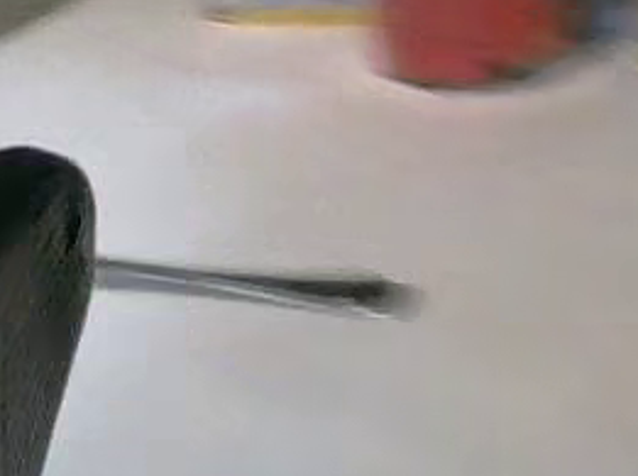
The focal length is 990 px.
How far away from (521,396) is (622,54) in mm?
293

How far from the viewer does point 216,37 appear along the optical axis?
584mm

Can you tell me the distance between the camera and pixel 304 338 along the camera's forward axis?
0.980ft

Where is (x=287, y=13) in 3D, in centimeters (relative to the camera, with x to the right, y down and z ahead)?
(-1.9, -13.7, 59.3)

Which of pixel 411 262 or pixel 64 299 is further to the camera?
pixel 411 262

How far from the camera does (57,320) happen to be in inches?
3.67

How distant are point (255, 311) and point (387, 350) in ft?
0.152

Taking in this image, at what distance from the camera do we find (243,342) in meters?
0.300

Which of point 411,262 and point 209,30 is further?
point 209,30

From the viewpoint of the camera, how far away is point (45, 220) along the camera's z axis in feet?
0.285

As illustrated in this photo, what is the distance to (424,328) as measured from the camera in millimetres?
300

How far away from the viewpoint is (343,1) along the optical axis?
0.582 m

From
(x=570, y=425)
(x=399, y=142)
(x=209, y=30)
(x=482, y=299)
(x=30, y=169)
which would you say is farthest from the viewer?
(x=209, y=30)

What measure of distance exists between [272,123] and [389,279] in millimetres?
155

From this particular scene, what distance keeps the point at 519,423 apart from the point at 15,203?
0.652 ft

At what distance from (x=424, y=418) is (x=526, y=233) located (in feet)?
0.346

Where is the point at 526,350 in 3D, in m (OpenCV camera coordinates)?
(0.059, 0.031, 0.287)

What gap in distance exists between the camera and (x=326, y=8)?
1.923 feet

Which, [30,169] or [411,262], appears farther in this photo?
[411,262]

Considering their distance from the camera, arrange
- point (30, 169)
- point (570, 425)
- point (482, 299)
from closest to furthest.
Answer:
point (30, 169) < point (570, 425) < point (482, 299)

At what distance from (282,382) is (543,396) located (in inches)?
2.80

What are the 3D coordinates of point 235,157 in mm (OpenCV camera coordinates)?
(-35, -35, 424)

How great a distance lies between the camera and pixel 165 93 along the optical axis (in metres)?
0.503
